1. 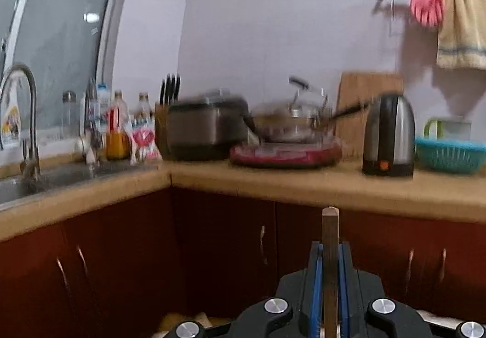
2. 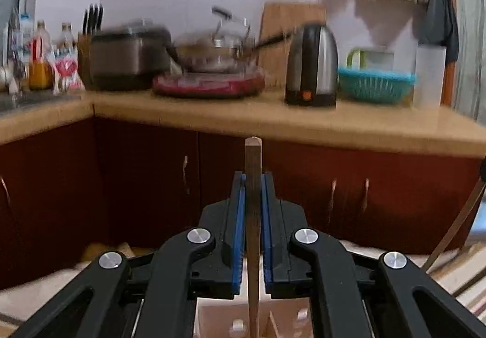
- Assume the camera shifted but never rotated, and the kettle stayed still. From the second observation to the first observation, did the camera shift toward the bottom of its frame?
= no
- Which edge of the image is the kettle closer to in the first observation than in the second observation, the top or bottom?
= bottom
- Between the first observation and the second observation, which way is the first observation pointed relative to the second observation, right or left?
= left
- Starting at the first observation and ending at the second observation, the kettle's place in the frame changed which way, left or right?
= left
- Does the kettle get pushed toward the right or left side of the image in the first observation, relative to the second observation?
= right
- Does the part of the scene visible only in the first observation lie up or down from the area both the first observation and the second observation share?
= up
